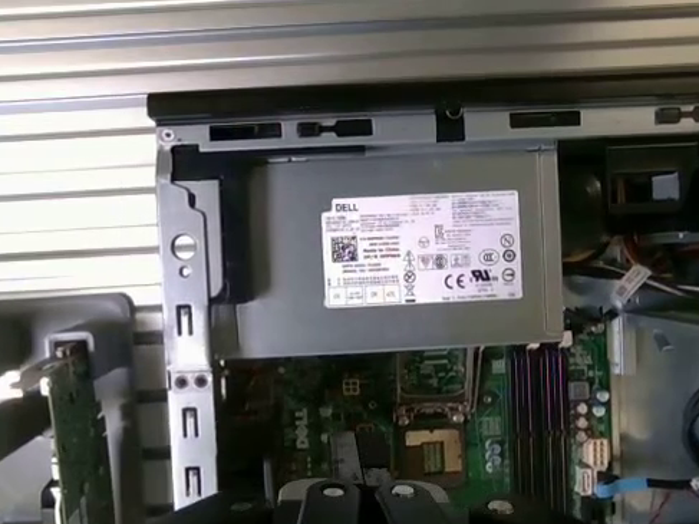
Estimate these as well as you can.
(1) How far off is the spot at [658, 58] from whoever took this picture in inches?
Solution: 15.2
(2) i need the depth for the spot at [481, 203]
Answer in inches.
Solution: 8.9
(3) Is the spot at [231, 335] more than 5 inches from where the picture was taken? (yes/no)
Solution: yes
